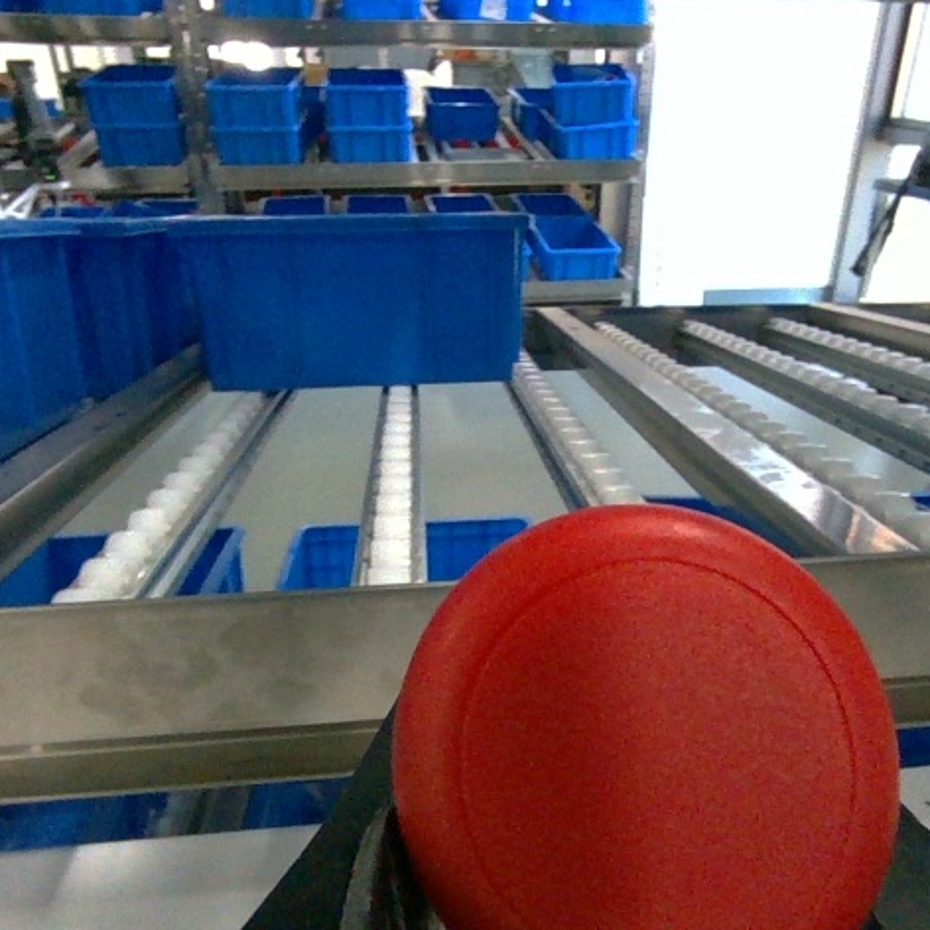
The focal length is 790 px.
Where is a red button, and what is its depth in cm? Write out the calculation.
Pixel: (645, 730)
Endpoints: (397, 718), (889, 718)
Span in pixels = 889 - 397 = 492 px
Actual span: about 4.1 cm
Depth = focal length * actual span / span in pixels = 790 * 4.1 / 492 = 6.6 cm
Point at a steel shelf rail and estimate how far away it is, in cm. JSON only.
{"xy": [117, 672], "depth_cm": 34.2}
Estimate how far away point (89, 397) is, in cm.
73.7
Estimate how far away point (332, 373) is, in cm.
84.6
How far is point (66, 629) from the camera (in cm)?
33.1
